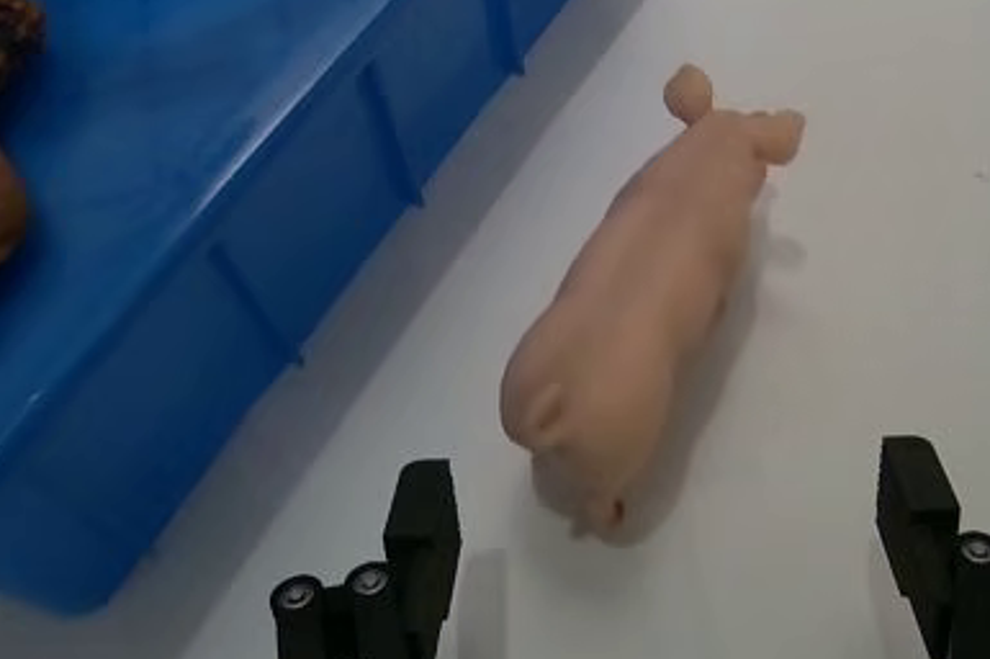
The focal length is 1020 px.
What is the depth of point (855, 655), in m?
0.195
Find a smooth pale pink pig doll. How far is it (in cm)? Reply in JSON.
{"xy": [646, 284], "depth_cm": 18.5}
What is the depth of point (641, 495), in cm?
21.1
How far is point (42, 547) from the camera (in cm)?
17.1
